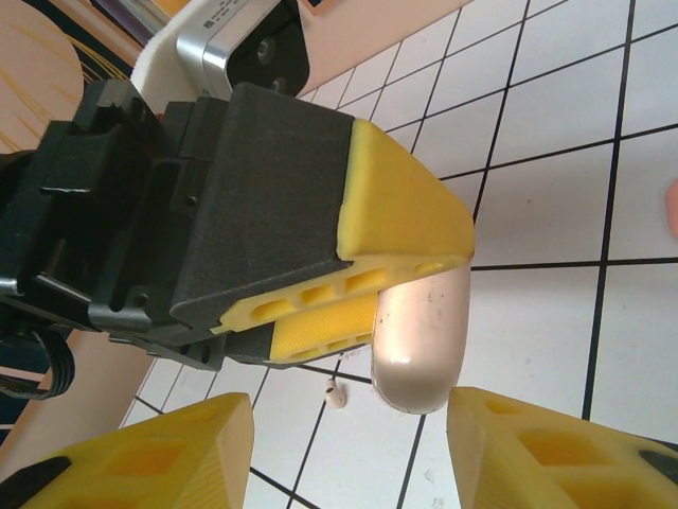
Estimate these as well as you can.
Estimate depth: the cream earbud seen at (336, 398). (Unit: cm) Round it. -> 34cm
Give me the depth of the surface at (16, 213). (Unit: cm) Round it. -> 9cm
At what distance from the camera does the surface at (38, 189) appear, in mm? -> 88mm
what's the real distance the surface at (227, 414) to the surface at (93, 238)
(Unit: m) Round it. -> 0.05m
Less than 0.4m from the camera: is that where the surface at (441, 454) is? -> Yep
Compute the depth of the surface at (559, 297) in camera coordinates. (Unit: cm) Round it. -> 27cm
